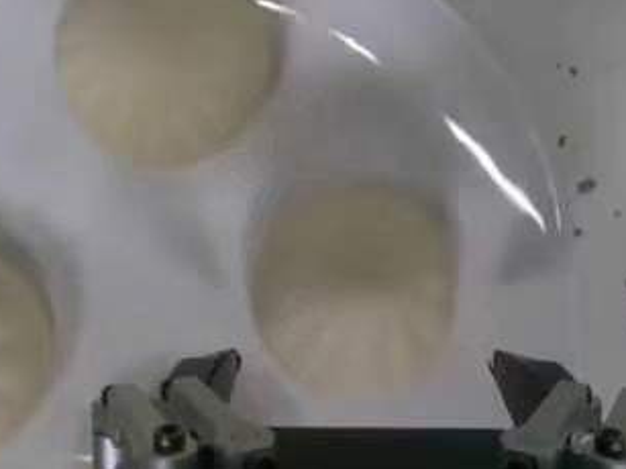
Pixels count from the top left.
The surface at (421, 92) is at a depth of 10.5 inches.
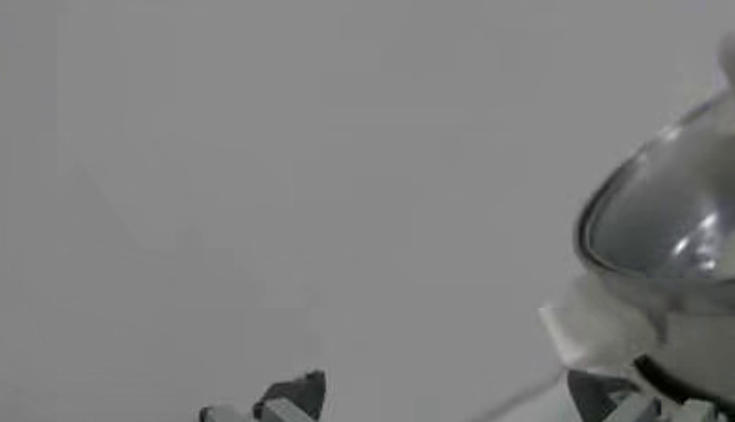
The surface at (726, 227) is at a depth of 14.9 inches.
